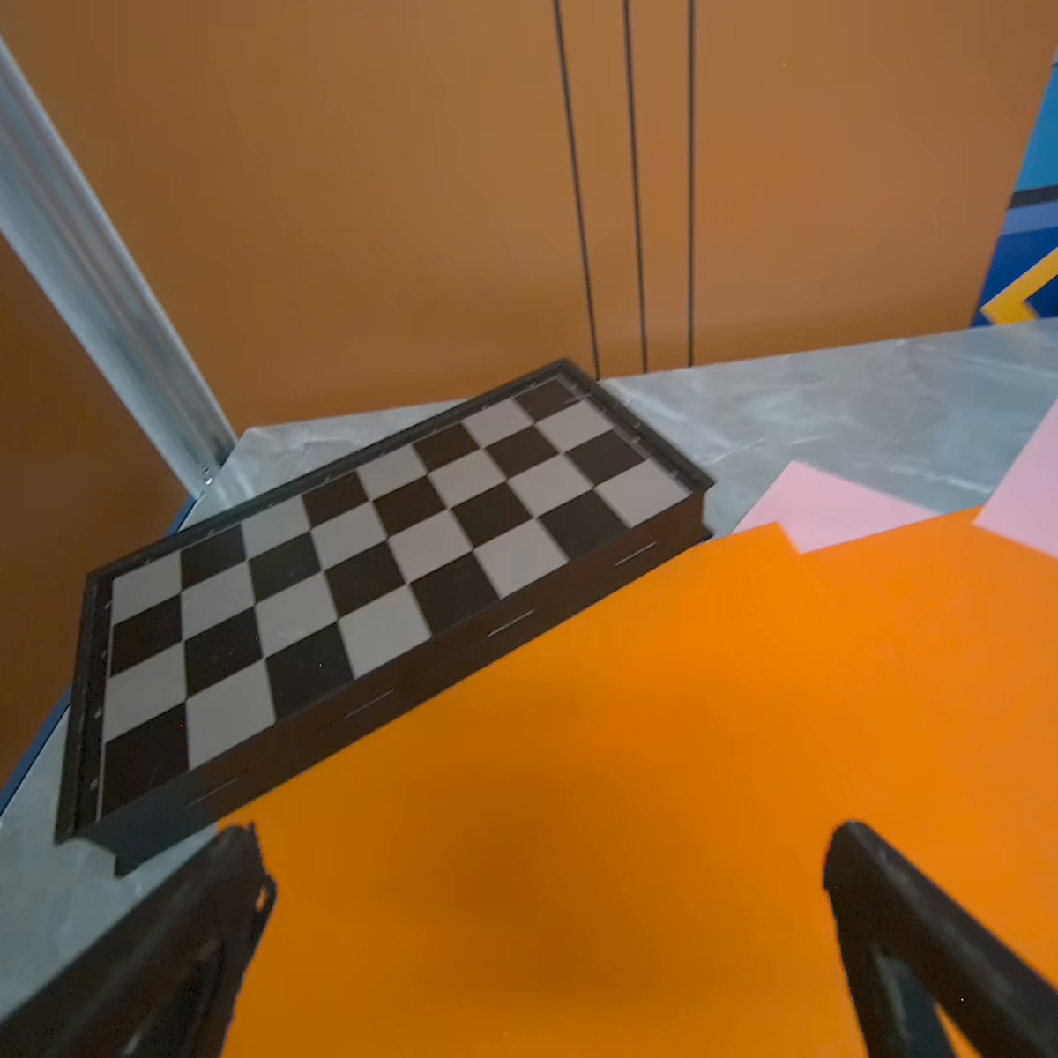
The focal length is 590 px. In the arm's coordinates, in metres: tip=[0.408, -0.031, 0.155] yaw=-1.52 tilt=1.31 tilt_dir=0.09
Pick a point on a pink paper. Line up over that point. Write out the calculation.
Pink paper: pixel (827, 512)
Going straight down, the gripper lands at: (612, 1039)
Gap right in the image ≈ 0.135 m
Gap up in the image ≈ 0.204 m
Image right, in the arm's axes = (cos(yaw), sin(yaw)) = (cos(-1.52), sin(-1.52)) = (0.051, -0.999)
Image up, in the arm's axes = (-sin(yaw), cos(yaw)) = (0.999, 0.051)
Move = gap right × image right + gap up × image up = 0.135 × (0.051, -0.999) + 0.204 × (0.999, 0.051) = (0.211, -0.124) m
Goal = tip + move = (0.408, -0.031) + (0.211, -0.124) = (0.619, -0.155) m
Distance to move = √(0.211² + (-0.124)²) = 0.245 m
Lined up before the move (within 0.02 m)? 0.245 ≥ 0.02, so no
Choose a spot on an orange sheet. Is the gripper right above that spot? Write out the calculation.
Orange sheet: pixel (545, 865)
Going straight down, the gripper lands at: (612, 1039)
Gap right in the image ≈ -0.022 m
Gap up in the image ≈ 0.049 m
Image right, in the arm's axes = (cos(yaw), sin(yaw)) = (cos(-1.52), sin(-1.52)) = (0.051, -0.999)
Image up, in the arm's axes = (-sin(yaw), cos(yaw)) = (0.999, 0.051)
Move = gap right × image right + gap up × image up = -0.022 × (0.051, -0.999) + 0.049 × (0.999, 0.051) = (0.048, 0.024) m
Goal = tip + move = (0.408, -0.031) + (0.048, 0.024) = (0.456, -0.007) m
Distance to move = √(0.048² + 0.024²) = 0.054 m
Lined up (within 0.02 m)? 0.054 ≥ 0.02, so no
